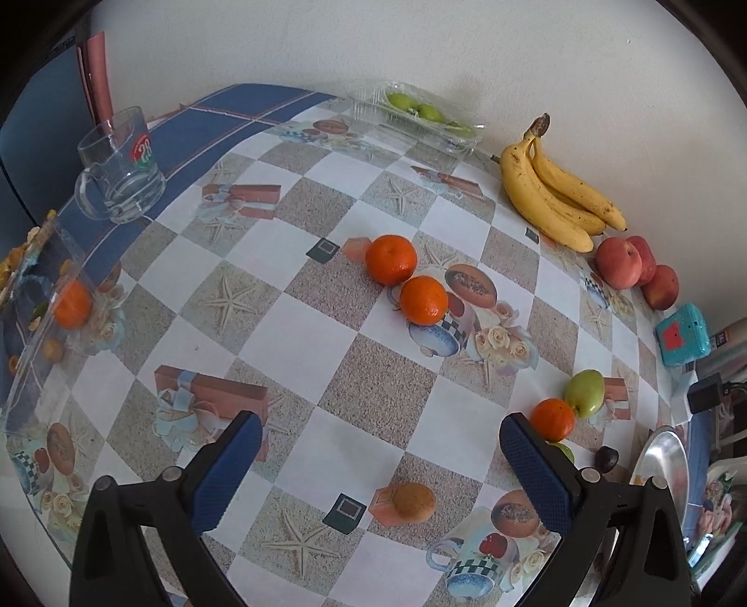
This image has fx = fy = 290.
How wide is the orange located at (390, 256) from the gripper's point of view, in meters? 0.039 m
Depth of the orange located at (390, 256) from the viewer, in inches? 7.9 in
